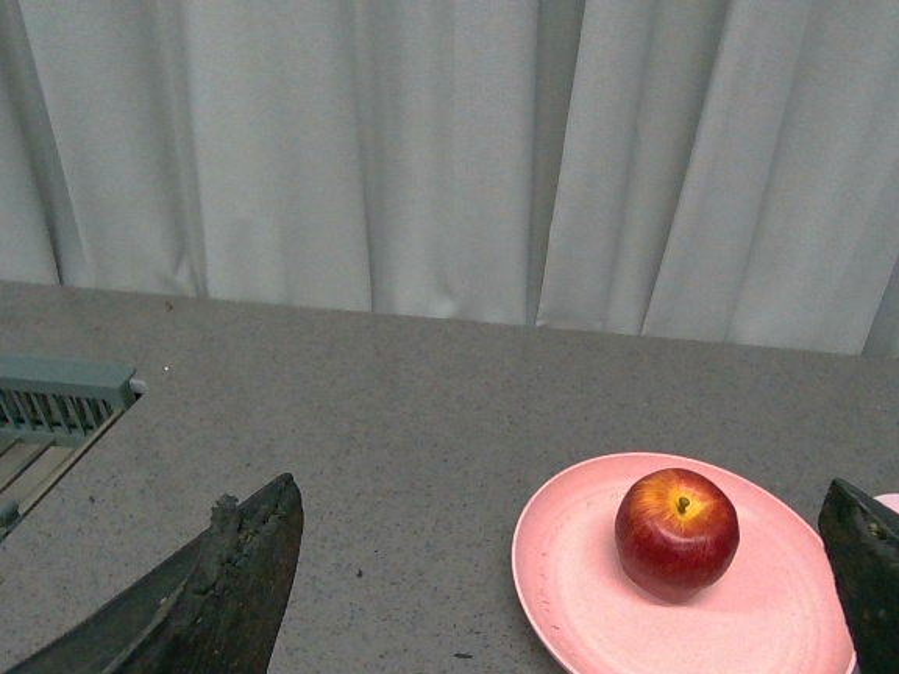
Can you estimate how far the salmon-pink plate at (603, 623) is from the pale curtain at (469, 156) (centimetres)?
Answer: It comes to 47.3 cm.
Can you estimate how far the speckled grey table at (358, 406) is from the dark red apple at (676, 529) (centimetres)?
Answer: It comes to 33.0 cm.
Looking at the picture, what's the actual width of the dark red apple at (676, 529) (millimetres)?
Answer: I'd say 78 mm.
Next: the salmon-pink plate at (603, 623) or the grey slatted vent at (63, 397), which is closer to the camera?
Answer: the salmon-pink plate
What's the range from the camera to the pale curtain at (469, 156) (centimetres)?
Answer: 64.9 cm from the camera.
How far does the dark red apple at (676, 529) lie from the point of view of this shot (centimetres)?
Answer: The dark red apple at (676, 529) sits about 39.1 cm away.
